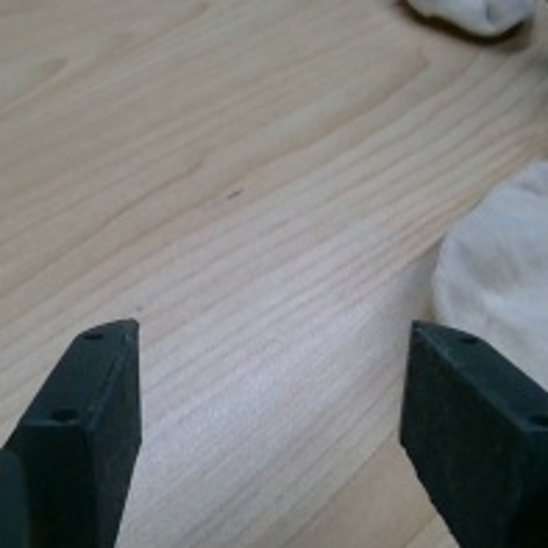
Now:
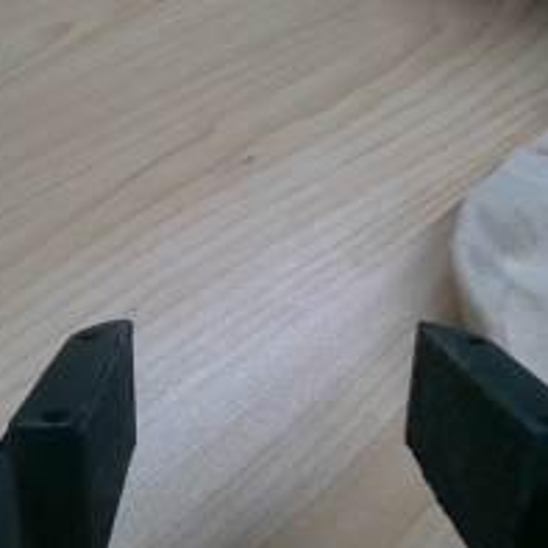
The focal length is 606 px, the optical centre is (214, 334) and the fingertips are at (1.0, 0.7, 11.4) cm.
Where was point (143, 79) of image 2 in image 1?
[133, 114]
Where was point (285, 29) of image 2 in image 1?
[273, 64]
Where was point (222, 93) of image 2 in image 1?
[211, 128]
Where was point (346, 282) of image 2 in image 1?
[329, 317]
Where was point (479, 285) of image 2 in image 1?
[459, 321]
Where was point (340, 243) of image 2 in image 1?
[324, 278]
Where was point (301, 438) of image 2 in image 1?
[281, 473]
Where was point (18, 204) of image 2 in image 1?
[7, 238]
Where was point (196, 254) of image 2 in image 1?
[181, 288]
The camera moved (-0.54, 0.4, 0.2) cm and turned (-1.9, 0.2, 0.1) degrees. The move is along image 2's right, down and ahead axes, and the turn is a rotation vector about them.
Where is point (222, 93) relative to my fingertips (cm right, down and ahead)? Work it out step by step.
In image 1: (211, 128)
Lens distortion: small
With the camera's turn undone = (211, 128) rotated by (1.9, -0.2, -0.1) degrees = (208, 105)
Disparity in x = 208 − 222 = -14 px
Pixels from centre = 208 − 214 = -6 px
Depth = (focal length × move right − pixels from centre × move ahead) ÷ disparity = (606 × (-0.54) − (-6) × 0.2) ÷ (-14) = (-327.24 − (-1.2)) ÷ (-14) = -326.04 ÷ (-14) = 23.3 cm
Right of the camera = (x − centre x) × depth ÷ focal length = (222 − 214) × 23.3 ÷ 606 = 0.3 cm
Down from the camera = (y − centre y) × depth ÷ focal length = (93 − 334) × 23.3 ÷ 606 = -9.3 cm
From the fingertips = (right, down, depth) − fingertips = (0.3, -9.3, 23.3) − (1.0, 0.7, 11.4) = (-0.7, -10.0, 11.9) cm
If I closed now, would that point be between the fingertips? no
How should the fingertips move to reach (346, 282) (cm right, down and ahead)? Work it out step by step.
In image 1: (329, 317)
Lens distortion: small
With the camera's turn undone = (329, 317) rotated by (1.9, -0.2, -0.1) degrees = (327, 297)
Disparity in x = 327 − 346 = -19 px
Pixels from centre = 327 − 214 = 113 px
Depth = (focal length × move right − pixels from centre × move ahead) ÷ disparity = (606 × (-0.54) − 113 × 0.2) ÷ (-19) = (-327.24 − 22.6) ÷ (-19) = -349.84 ÷ (-19) = 18.4 cm
Right of the camera = (x − centre x) × depth ÷ focal length = (346 − 214) × 18.4 ÷ 606 = 4.0 cm
Down from the camera = (y − centre y) × depth ÷ focal length = (282 − 334) × 18.4 ÷ 606 = -1.6 cm
From the fingertips = (right, down, depth) − fingertips = (4.0, -1.6, 18.4) − (1.0, 0.7, 11.4) = (3.0, -2.3, 7.0) cm
If I closed now, would that point be between the fingertips? no
